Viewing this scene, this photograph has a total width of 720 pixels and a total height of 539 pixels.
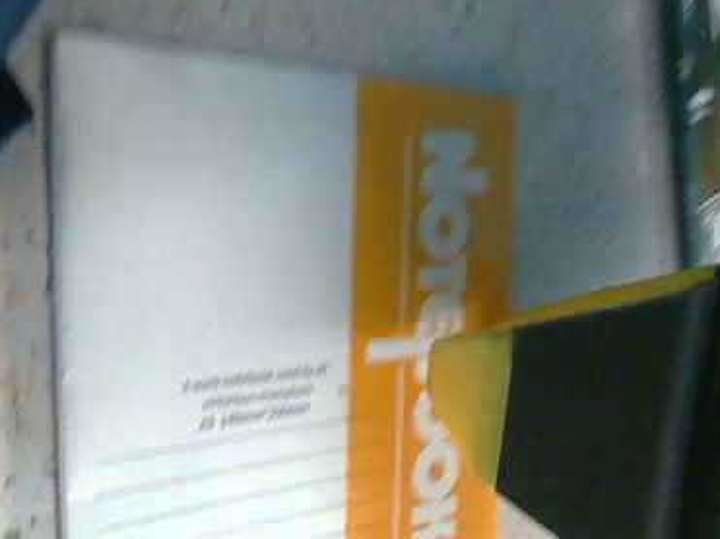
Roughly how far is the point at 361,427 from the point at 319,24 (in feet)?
0.349

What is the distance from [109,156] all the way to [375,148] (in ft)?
0.240

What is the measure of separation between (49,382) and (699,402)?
13.0cm

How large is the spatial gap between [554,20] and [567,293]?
0.088 m

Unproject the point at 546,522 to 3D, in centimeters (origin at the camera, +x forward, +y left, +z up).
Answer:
(15.4, -3.8, -5.2)

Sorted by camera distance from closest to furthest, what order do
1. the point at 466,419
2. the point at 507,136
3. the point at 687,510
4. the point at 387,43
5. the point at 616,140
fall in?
1. the point at 687,510
2. the point at 466,419
3. the point at 387,43
4. the point at 507,136
5. the point at 616,140

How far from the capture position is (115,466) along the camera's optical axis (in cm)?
16.6

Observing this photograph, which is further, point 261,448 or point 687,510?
point 261,448

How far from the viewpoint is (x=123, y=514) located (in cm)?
16.8

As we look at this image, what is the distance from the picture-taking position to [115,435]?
16.5 centimetres

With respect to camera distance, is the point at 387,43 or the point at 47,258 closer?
the point at 47,258

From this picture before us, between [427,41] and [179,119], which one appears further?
[427,41]

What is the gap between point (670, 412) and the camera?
0.460ft

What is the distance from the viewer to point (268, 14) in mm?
182

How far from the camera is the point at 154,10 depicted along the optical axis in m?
0.165

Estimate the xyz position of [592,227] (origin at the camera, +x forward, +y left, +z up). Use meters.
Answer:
(0.266, -0.079, 0.014)

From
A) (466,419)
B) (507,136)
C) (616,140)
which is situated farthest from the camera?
(616,140)

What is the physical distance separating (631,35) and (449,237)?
0.107m

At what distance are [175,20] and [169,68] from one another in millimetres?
11

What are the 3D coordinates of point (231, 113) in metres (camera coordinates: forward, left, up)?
(0.178, 0.030, 0.036)

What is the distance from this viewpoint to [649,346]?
0.142m

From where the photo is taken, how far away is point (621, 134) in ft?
0.890

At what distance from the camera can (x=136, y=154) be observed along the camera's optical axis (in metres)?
0.164
